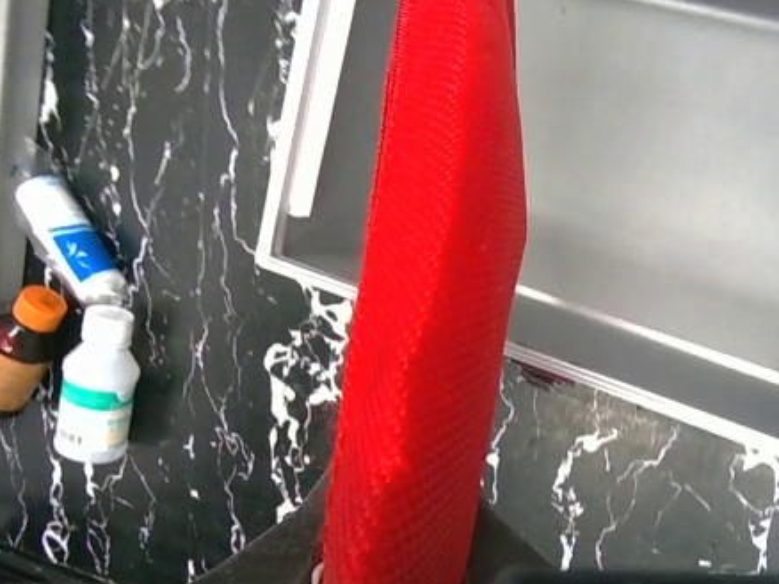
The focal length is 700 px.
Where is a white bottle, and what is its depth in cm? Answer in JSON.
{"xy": [100, 373], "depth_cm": 43.9}
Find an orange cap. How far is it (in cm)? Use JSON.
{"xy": [40, 307], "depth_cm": 45.6}
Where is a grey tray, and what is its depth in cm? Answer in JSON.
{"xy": [767, 134], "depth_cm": 31.2}
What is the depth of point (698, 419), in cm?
23.6
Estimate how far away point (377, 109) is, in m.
0.311
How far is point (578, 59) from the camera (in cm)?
33.4
